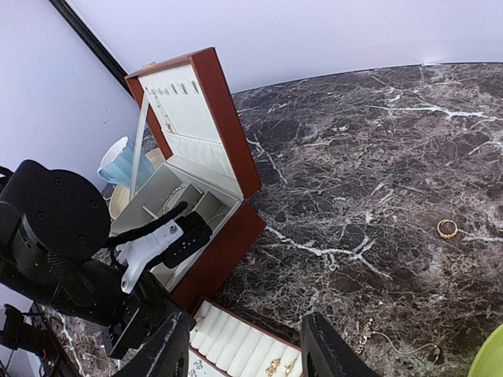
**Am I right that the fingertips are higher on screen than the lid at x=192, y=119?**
No.

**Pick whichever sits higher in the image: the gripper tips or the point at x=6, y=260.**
The point at x=6, y=260 is higher in the image.

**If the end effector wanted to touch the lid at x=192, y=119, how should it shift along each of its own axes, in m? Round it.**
The arm brings its fingertips to the lid at x=192, y=119 by translating the gripper 0.07 meters to the left, 0.02 meters up and 0.28 meters forward.

